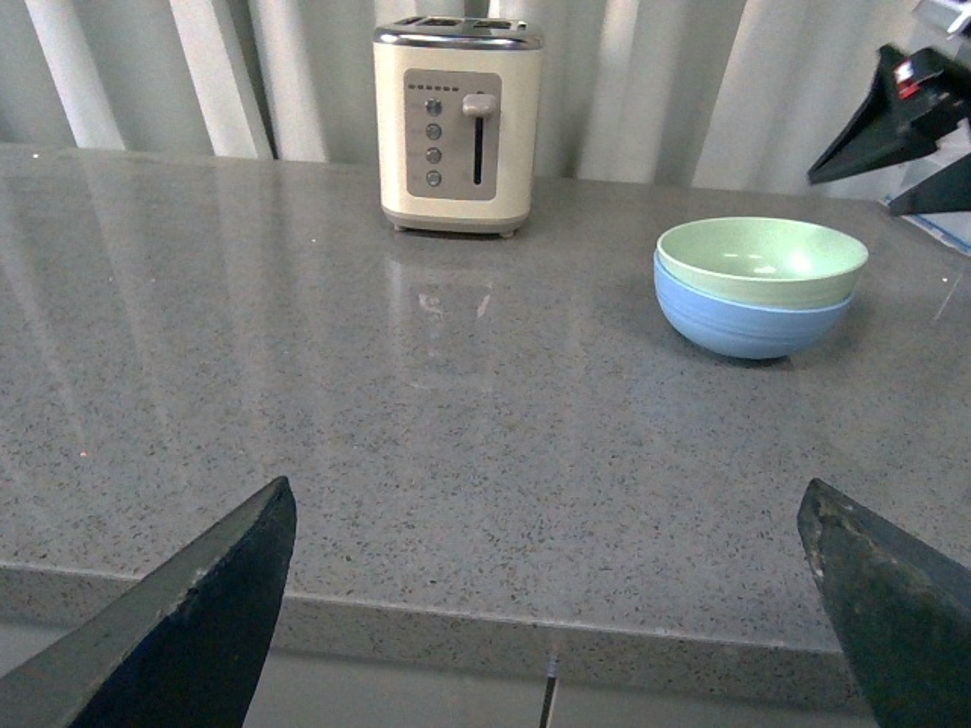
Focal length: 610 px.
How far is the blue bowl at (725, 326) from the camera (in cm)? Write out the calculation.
Physical span ≈ 10.9 cm
Opposite edges: (657, 297), (824, 333)
Span in pixels = √((824 - 657)² + (333 - 297)²) = 171 px
Distance from the camera = focal length × physical span / span in pixels = 610 × 10.9 / 171 = 38.9 cm
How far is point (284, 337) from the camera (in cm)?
43.4
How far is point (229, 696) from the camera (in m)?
0.08
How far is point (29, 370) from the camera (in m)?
0.39
